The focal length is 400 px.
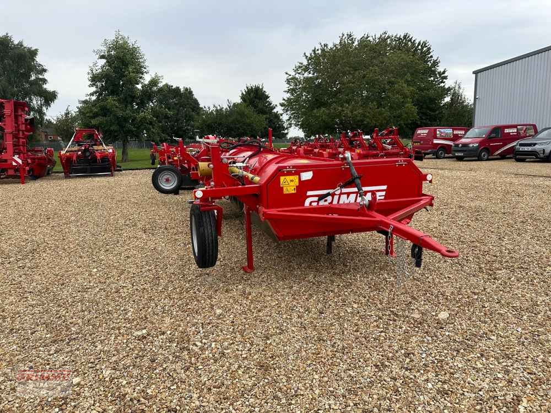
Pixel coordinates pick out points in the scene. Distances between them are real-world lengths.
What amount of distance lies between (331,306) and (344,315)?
16cm

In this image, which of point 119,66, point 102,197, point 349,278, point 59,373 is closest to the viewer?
point 59,373

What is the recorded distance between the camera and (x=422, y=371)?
2.25 m

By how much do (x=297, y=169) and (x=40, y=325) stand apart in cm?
225

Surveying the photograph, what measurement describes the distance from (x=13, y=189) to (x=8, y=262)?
7158mm

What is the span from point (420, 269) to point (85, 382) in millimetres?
2894

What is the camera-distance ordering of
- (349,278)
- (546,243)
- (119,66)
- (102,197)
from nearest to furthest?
(349,278) < (546,243) < (102,197) < (119,66)

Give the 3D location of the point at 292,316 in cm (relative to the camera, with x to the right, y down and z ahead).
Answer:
(13, 82, 293)

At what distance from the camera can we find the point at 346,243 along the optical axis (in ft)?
15.2

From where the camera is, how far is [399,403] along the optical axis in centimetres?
200

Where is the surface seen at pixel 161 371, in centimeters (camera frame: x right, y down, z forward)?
(-66, 96, 230)

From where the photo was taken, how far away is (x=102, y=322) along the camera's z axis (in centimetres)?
290

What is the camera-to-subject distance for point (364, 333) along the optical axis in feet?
8.74

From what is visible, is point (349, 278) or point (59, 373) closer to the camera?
point (59, 373)

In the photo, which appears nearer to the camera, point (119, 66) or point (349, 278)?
point (349, 278)

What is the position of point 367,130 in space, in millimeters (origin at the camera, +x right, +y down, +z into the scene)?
(5897, -4870, 25516)

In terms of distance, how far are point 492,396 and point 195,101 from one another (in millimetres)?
63463

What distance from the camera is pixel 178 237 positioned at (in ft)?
17.3

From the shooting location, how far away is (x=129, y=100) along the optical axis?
68.9 feet

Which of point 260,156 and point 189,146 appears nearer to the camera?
point 260,156

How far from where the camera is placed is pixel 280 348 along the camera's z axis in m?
2.51

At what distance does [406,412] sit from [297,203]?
69.9 inches

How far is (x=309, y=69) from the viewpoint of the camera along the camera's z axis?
86.1ft
